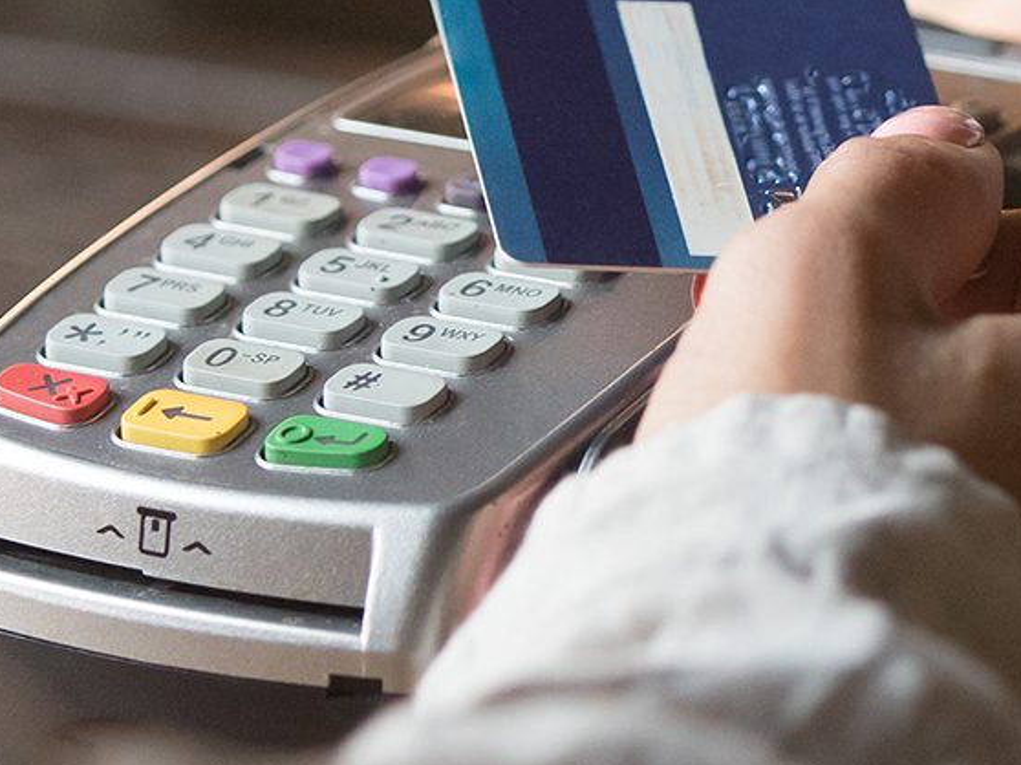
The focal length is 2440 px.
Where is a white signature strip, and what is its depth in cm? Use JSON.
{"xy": [687, 123], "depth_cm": 29.4}
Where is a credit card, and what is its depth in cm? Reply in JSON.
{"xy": [659, 59], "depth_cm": 30.1}
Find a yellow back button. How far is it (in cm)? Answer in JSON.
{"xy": [183, 421], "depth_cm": 26.2}
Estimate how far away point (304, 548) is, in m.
0.251
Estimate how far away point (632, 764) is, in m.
0.187
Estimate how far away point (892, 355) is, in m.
0.231
